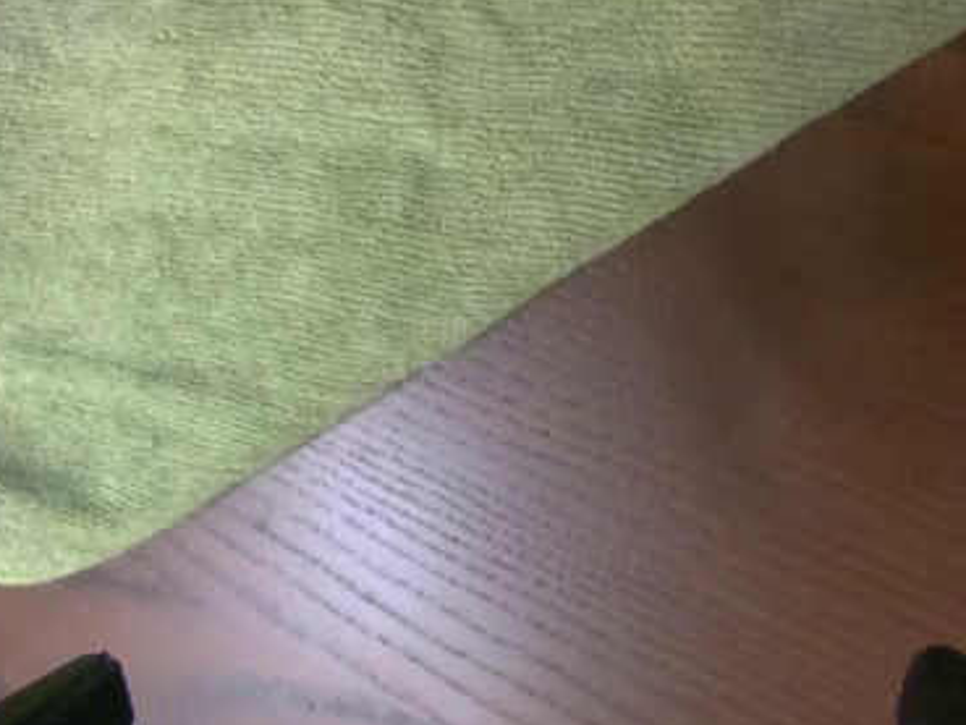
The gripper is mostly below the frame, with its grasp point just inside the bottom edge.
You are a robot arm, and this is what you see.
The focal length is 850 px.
Input: Determine how far the end effector tips are from the lime-green cloth at 284,147. Report lengths in millimeters. Answer in JSON.
Output: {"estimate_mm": 154}
